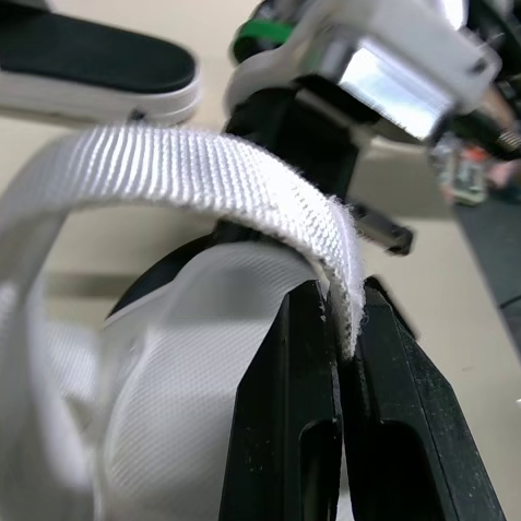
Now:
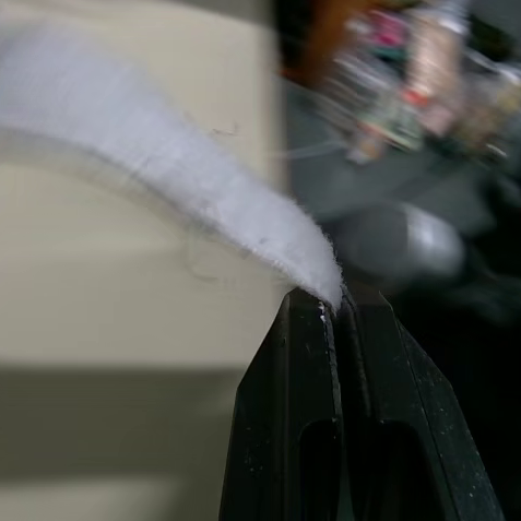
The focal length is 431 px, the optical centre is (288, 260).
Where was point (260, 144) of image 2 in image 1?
[500, 343]
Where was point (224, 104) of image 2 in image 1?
[457, 308]
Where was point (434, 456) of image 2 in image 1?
on the gripper
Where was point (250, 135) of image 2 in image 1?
[489, 335]
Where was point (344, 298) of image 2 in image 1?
on the gripper
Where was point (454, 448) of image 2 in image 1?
on the gripper
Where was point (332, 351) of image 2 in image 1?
on the gripper
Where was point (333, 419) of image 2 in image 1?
on the gripper
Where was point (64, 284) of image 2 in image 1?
hidden
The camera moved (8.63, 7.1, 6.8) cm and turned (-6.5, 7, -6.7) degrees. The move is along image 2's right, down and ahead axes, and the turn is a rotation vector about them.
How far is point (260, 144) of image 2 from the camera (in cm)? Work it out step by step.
Match in image 1: (500, 343)
Lens distortion: small
With the camera's turn undone = (500, 343) rotated by (6.5, -7, 6.7) degrees = (428, 310)
Parallax in x = 428 − 260 = 168 px
Pixels from centre = 428 − 288 = 140 px
Depth = (focal length × move right − pixels from centre × move ahead) ÷ parallax = (431 × 8.63 − 140 × 6.8) ÷ 168 = (3719.53 − 952) ÷ 168 = 2767.53 ÷ 168 = 16.5 cm
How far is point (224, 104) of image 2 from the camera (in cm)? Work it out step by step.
Match in image 1: (457, 308)
Lens distortion: small
With the camera's turn undone = (457, 308) rotated by (6.5, -7, 6.7) degrees = (394, 274)
Parallax in x = 394 − 224 = 170 px
Pixels from centre = 394 − 288 = 106 px
Depth = (focal length × move right − pixels from centre × move ahead) ÷ parallax = (431 × 8.63 − 106 × 6.8) ÷ 170 = (3719.53 − 720.8) ÷ 170 = 2998.73 ÷ 170 = 17.6 cm
